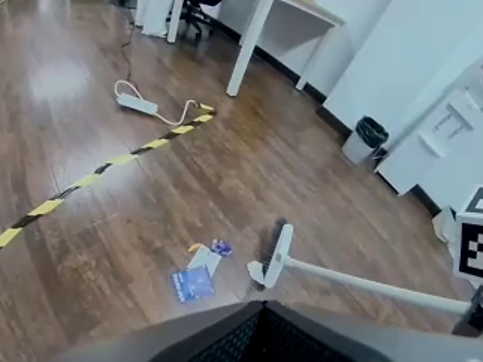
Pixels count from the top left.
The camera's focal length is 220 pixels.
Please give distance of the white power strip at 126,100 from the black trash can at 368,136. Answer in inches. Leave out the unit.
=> 59.3
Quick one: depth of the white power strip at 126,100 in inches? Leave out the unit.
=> 39.5
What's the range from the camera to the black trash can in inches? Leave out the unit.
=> 57.1
